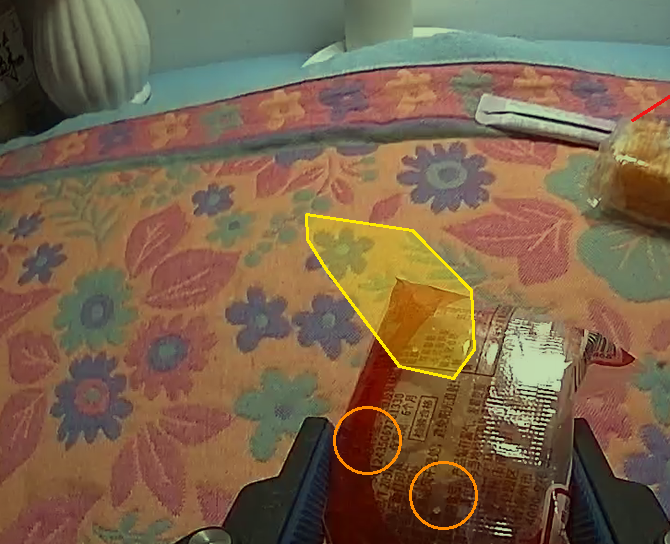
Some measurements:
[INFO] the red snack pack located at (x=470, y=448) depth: 10.1 cm
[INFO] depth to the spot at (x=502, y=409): 10.4 cm
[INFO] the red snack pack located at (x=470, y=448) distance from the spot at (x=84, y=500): 15.0 cm
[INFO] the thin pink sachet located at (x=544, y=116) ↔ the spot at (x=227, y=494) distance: 25.0 cm
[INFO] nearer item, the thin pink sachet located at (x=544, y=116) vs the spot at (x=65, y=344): the spot at (x=65, y=344)
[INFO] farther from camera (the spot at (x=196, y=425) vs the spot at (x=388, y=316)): the spot at (x=196, y=425)
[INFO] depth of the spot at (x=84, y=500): 18.0 cm
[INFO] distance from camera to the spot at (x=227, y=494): 17.7 cm
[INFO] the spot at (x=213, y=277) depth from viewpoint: 25.3 cm
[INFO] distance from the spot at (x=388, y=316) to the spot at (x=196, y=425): 10.3 cm
